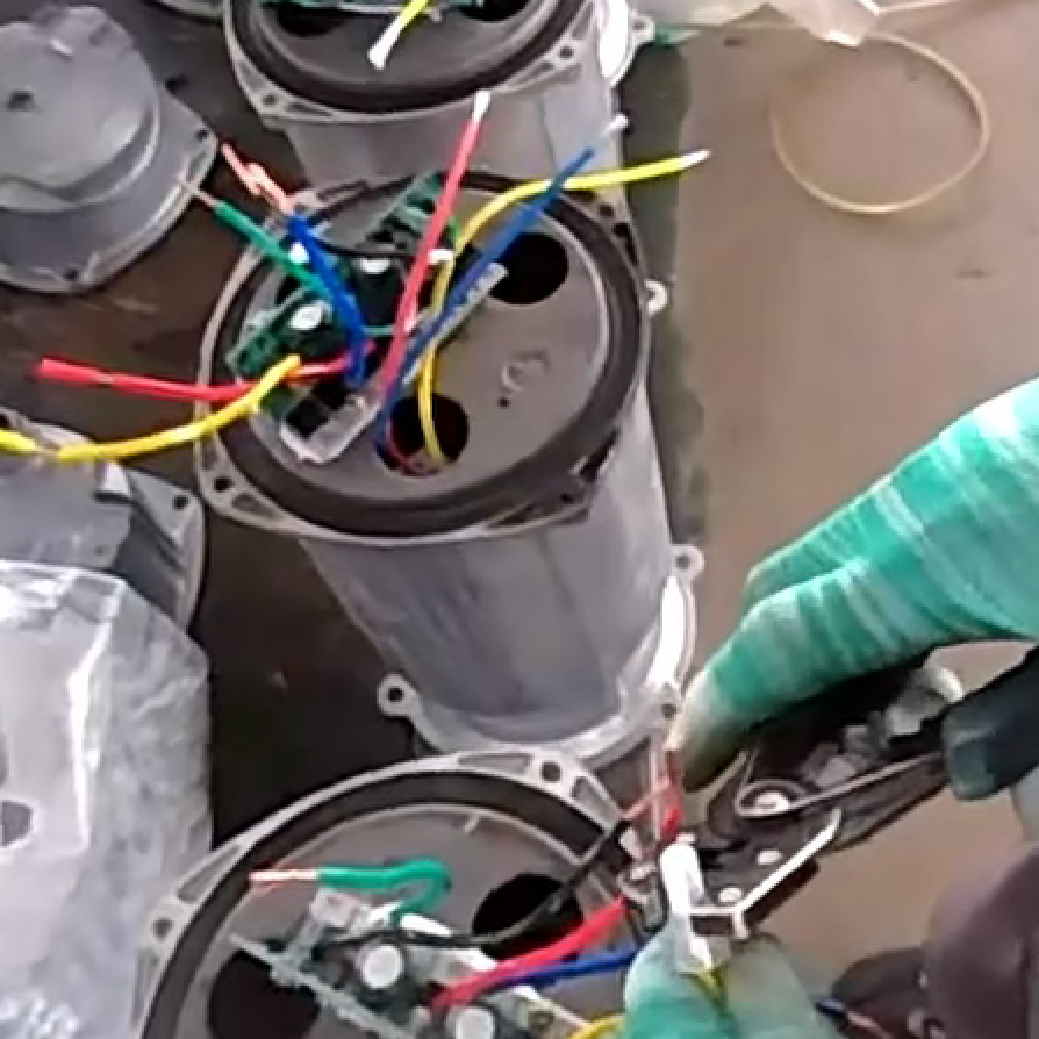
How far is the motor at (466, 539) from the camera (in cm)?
53.7
